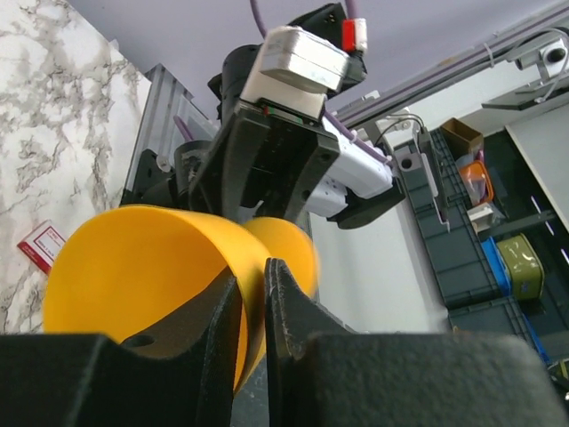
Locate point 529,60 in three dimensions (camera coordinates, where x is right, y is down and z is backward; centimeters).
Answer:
(43.3, -27.2, -69.3)

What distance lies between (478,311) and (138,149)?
2.083 meters

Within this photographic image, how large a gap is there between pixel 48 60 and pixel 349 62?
1.423ft

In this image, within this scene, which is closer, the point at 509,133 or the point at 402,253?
the point at 402,253

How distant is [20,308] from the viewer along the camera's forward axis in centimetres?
34.2

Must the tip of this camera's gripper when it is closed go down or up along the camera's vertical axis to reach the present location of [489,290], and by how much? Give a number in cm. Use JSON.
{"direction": "down", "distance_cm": 39.8}

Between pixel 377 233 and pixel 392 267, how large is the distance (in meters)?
0.264

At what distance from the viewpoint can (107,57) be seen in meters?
0.586

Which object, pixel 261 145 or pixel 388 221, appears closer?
pixel 261 145

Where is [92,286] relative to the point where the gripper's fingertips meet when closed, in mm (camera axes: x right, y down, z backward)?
(-68, 10, -9)

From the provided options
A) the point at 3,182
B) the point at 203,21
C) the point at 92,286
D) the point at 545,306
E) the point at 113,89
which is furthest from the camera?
the point at 545,306

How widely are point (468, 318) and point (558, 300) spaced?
54.0 cm

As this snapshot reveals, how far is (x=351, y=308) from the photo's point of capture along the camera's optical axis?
241.6 cm

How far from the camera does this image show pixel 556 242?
2.334 meters

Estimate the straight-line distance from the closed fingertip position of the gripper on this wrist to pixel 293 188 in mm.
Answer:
142

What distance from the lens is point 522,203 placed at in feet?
8.467

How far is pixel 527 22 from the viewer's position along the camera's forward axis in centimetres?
65.8

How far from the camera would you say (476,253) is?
88.27 inches

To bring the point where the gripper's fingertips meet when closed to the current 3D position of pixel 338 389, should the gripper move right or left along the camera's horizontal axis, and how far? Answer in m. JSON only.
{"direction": "right", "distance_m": 0.016}

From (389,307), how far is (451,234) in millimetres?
582

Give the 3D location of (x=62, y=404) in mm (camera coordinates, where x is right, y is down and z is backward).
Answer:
(-17, 15, -29)

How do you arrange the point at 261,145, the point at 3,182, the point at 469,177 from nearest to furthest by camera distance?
the point at 261,145, the point at 3,182, the point at 469,177

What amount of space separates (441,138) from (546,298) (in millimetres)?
1216

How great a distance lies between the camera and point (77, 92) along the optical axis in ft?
1.651

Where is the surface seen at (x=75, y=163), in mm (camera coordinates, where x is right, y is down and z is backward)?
(-254, -61, -457)

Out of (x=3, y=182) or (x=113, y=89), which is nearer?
(x=3, y=182)

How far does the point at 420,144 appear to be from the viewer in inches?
27.26
